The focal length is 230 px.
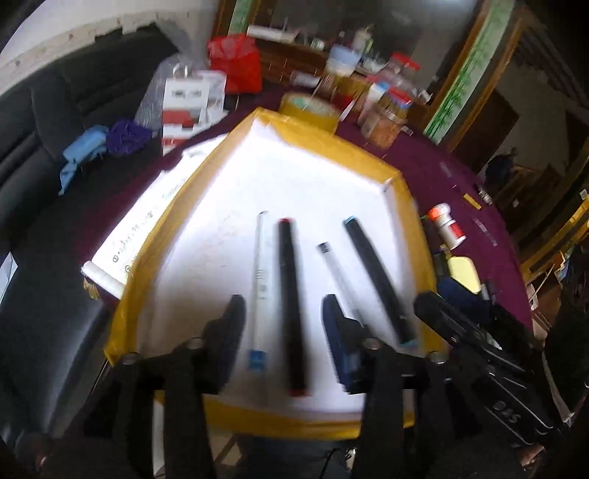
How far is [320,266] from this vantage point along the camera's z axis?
19.7 centimetres

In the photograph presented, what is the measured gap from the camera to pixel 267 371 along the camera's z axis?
0.130 meters

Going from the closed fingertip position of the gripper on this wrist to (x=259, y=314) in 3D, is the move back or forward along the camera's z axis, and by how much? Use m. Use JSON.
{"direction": "forward", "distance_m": 0.023}

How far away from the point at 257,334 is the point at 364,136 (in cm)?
46.9

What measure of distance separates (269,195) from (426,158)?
554 millimetres

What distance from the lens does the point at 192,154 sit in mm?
235

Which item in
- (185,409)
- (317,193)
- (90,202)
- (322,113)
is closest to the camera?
(185,409)

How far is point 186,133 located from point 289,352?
716 millimetres

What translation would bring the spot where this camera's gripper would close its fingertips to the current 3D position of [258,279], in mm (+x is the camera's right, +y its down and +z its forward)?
(-19, -7, 38)

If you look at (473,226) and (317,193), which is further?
(473,226)

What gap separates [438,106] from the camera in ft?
3.109

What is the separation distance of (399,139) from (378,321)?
0.557 meters

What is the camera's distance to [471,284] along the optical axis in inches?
9.42

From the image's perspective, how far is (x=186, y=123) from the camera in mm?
636

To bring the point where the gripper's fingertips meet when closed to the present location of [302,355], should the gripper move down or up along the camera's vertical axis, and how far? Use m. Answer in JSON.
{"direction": "down", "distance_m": 0.042}

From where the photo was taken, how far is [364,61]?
932mm

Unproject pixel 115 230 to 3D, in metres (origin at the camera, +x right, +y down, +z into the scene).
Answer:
(-0.144, -0.010, 0.156)

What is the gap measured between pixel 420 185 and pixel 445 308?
1.270ft

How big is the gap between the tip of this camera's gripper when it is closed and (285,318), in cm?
3.1

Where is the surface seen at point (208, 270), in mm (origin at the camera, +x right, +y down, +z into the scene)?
(-55, 21, 159)

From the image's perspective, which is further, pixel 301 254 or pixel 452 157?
pixel 452 157

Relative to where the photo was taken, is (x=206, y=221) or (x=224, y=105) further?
(x=224, y=105)

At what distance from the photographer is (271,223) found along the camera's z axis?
20.5 centimetres

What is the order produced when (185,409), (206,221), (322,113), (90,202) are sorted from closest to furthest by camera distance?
(185,409)
(206,221)
(322,113)
(90,202)

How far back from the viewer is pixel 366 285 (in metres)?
0.200

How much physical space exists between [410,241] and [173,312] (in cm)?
25.4

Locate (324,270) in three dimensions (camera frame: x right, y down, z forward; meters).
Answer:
(0.036, 0.025, 0.196)
